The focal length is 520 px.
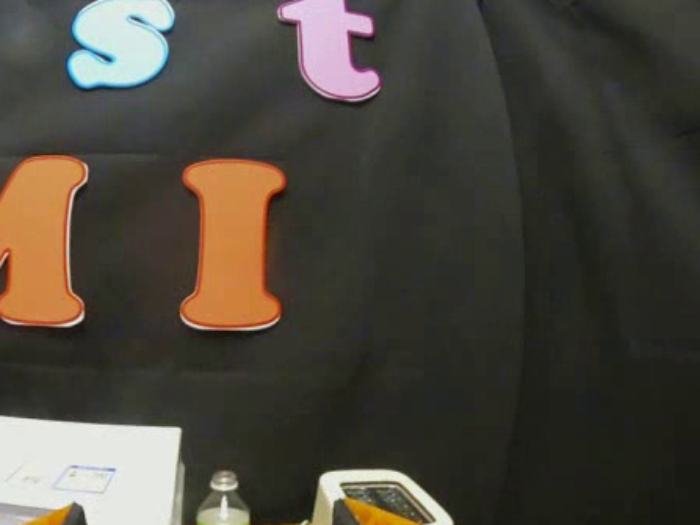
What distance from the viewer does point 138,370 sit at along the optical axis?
2.320ft

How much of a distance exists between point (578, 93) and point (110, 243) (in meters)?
0.931

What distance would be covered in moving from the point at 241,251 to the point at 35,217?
13.43 inches

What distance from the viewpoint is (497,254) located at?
92.7cm

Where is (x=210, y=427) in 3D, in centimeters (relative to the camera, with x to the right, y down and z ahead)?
(-21.1, 29.8, 73.6)

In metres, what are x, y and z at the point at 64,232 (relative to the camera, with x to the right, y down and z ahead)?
(-0.437, -0.058, 0.687)

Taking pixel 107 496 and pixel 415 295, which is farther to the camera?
pixel 415 295

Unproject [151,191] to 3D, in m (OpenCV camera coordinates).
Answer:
(-0.307, -0.130, 0.737)

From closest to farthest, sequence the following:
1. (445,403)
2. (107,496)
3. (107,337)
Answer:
1. (107,496)
2. (107,337)
3. (445,403)

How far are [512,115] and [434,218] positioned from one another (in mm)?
378

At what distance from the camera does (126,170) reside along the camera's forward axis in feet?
2.383

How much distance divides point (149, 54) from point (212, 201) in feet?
1.077

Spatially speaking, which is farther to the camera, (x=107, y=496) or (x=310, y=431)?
(x=310, y=431)

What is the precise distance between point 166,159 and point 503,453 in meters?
0.868

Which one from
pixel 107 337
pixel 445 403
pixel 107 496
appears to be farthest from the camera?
pixel 445 403

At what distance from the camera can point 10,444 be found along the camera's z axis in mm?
400

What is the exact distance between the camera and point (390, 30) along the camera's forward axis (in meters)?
0.941

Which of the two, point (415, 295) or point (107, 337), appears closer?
point (107, 337)

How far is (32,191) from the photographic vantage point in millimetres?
674

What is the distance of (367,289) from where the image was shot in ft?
2.767

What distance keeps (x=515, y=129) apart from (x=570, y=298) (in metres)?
0.422

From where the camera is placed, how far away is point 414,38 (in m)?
0.954

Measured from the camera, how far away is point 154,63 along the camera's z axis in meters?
0.757
